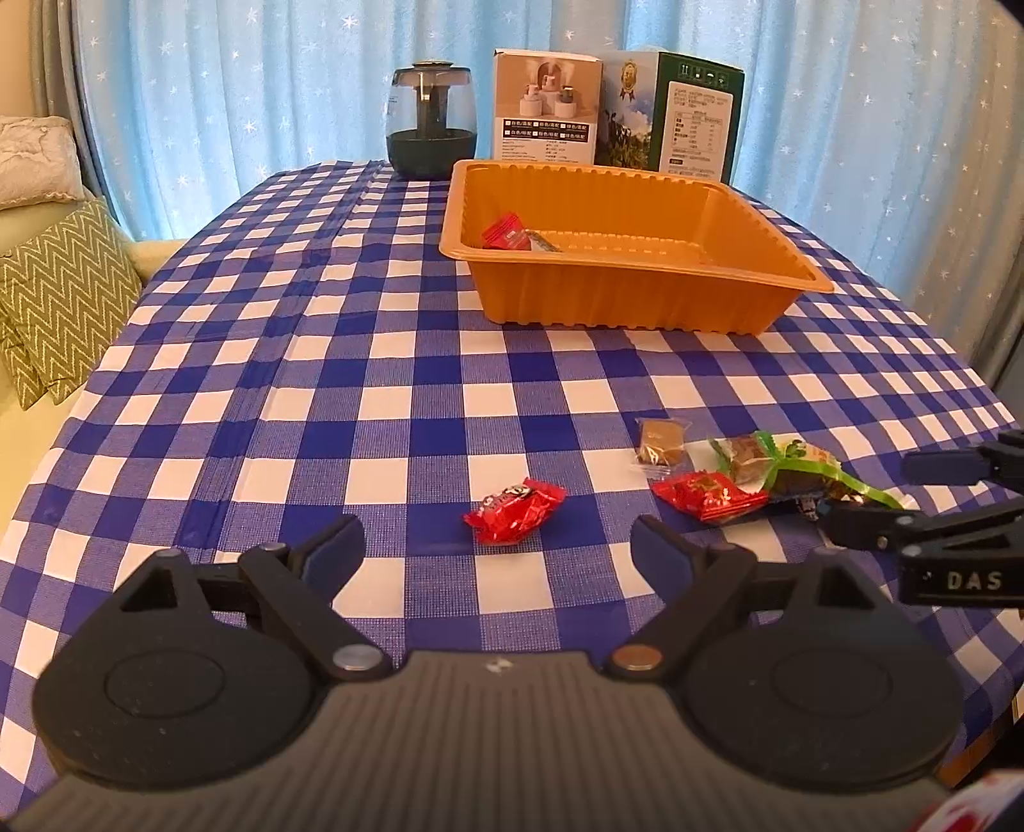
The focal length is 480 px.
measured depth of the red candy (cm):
18.5
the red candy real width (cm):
2.1
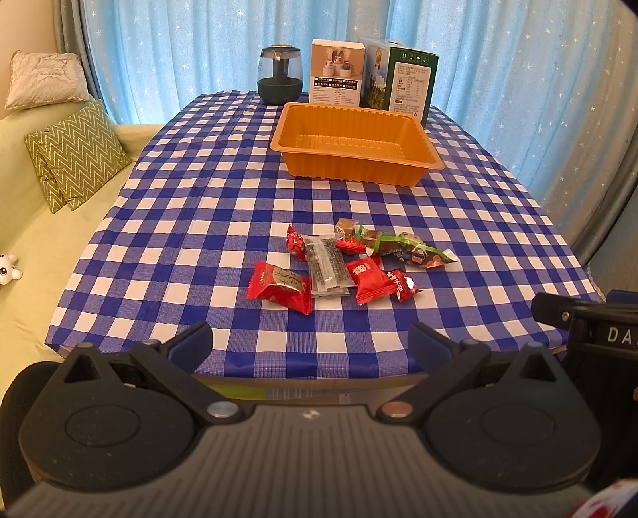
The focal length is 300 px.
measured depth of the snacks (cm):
33.2
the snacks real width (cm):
4.0
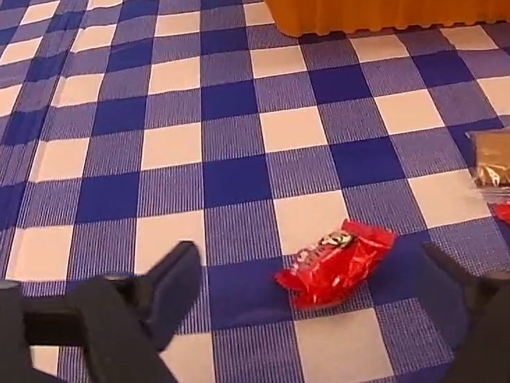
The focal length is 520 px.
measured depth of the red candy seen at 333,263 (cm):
16.5
